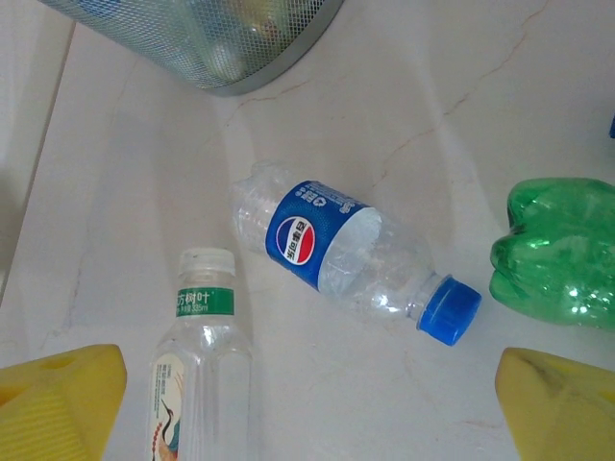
From the camera's view, relative to the green bottle located at <557, 254>, the green-labelled bottle located at <202, 365> is on the left.
The displacement taking the green-labelled bottle located at <202, 365> to the blue-labelled bottle located at <336, 250>, expressed in the camera's left/right, up/down and forward/back, is 80 millimetres to the right, 74 millimetres up and 43 millimetres back.
versus the green-labelled bottle located at <202, 365>, the green bottle located at <557, 254> in camera depth: closer
The vertical direction in the picture that takes the green-labelled bottle located at <202, 365> to the green bottle located at <557, 254> is up.
